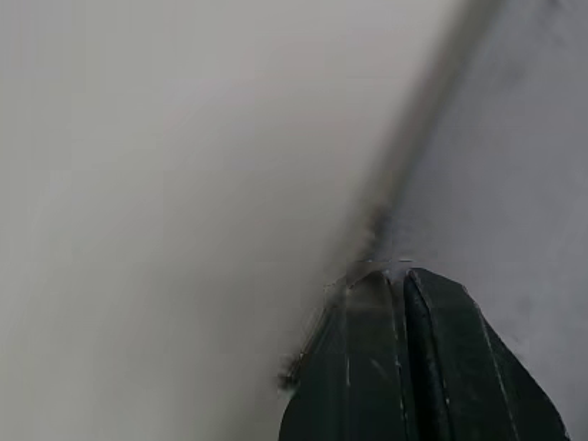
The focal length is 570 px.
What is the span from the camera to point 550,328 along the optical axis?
0.090 meters

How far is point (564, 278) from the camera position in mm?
89

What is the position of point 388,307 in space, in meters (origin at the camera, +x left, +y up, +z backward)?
(-0.014, -0.012, -0.080)

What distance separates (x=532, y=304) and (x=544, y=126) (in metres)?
0.031

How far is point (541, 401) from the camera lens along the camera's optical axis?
63 millimetres

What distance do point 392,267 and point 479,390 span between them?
3.7 cm

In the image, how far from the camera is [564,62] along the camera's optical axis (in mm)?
113

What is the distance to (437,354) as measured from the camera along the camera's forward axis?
0.224ft

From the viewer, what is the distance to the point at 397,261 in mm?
108

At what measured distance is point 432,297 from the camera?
0.081 metres

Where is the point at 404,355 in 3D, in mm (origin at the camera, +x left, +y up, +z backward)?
(-14, -17, -72)

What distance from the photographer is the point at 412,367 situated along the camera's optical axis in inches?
2.87

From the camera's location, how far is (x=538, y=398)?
6.4 centimetres

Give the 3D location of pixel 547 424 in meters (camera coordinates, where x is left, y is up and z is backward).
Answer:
(-0.028, -0.023, -0.060)
